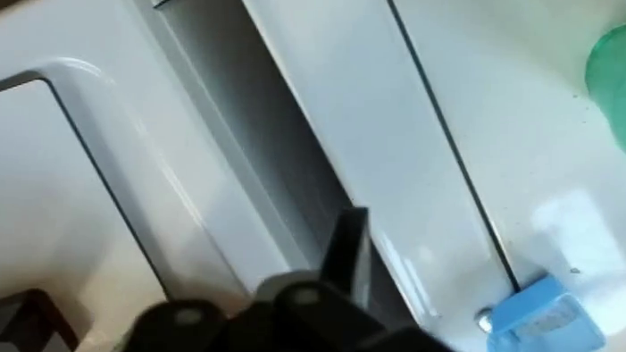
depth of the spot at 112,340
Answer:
~21.5 inches
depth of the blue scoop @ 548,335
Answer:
~19.8 inches
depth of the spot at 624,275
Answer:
~19.4 inches
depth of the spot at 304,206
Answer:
~22.2 inches
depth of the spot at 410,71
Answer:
~17.5 inches
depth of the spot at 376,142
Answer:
~18.4 inches
